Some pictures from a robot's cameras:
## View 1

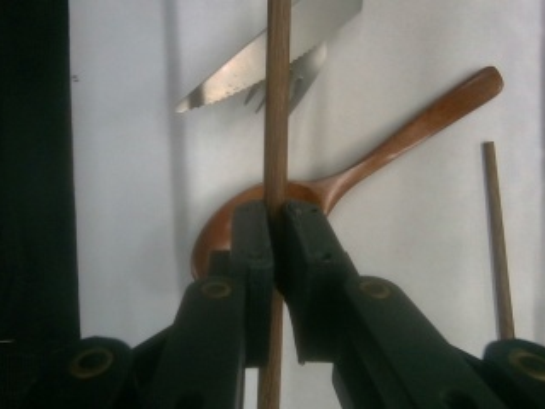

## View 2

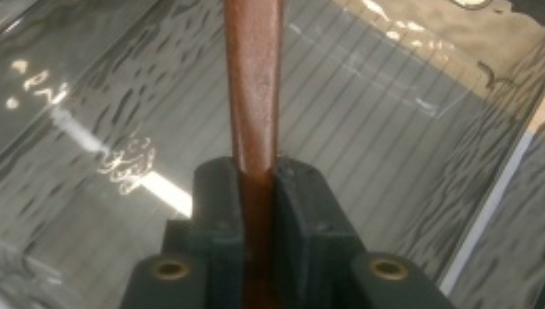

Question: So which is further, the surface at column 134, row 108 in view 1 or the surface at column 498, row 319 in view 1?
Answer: surface at column 498, row 319 in view 1

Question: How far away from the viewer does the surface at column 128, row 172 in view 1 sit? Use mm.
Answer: 159

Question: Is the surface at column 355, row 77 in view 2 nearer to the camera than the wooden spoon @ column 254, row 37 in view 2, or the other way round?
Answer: wooden spoon @ column 254, row 37 in view 2

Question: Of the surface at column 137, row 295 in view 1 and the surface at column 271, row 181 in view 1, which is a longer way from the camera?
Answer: surface at column 137, row 295 in view 1

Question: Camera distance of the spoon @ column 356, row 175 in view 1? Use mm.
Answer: 175

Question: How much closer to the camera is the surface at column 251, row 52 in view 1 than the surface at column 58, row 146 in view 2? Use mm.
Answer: 37

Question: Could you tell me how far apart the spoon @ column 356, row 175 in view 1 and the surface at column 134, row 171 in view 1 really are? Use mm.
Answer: 101

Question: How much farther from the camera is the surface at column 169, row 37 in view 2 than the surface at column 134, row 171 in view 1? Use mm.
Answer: 62

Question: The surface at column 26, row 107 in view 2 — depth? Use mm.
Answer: 214

